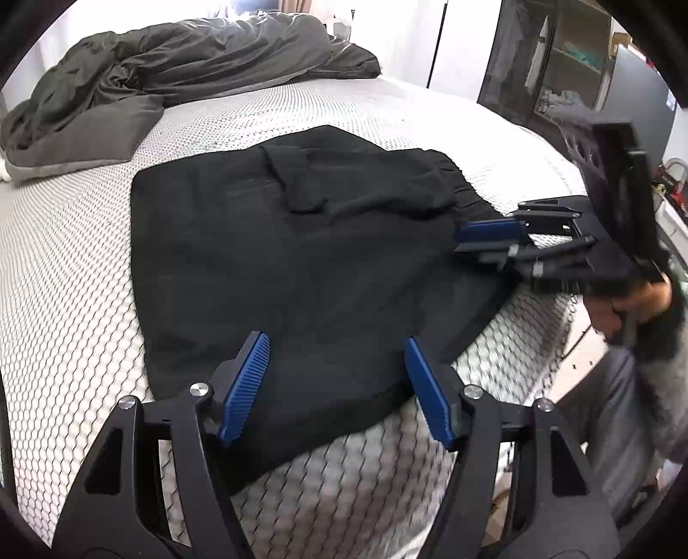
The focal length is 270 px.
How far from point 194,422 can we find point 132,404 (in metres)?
0.027

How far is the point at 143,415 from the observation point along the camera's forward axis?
0.198 feet

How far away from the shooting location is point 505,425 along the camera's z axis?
64 millimetres

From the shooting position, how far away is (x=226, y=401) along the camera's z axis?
74 mm

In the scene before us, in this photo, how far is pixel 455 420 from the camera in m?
0.069

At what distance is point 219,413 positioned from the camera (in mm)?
70

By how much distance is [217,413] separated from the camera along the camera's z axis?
2.74 inches

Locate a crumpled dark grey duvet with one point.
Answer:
(193, 64)

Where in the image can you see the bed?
(64, 279)

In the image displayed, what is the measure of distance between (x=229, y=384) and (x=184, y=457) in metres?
0.037

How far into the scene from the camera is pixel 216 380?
0.084 meters

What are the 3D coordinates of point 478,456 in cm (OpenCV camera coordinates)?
(3.6, 4.6, 5.0)

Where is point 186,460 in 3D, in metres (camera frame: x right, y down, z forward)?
(-0.038, 0.046, 0.045)

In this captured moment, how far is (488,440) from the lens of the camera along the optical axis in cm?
5.4
